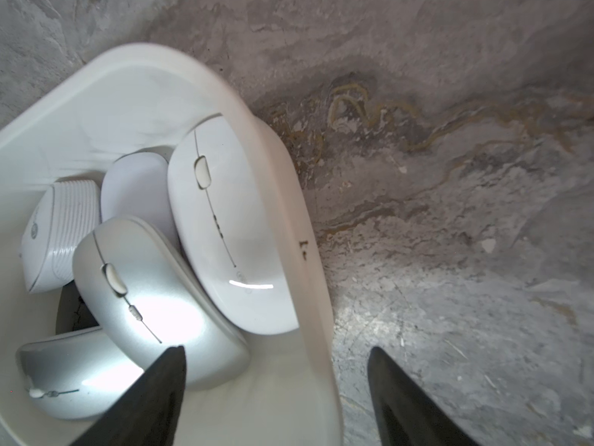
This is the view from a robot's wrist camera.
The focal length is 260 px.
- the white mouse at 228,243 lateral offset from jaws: 23 millimetres left
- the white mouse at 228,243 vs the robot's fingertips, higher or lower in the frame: higher
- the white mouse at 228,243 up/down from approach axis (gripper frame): 23 millimetres up
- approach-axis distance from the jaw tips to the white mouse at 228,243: 39 millimetres
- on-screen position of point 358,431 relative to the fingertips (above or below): below
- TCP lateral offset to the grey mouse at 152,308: 63 millimetres left
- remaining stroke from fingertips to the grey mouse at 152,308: 32 millimetres
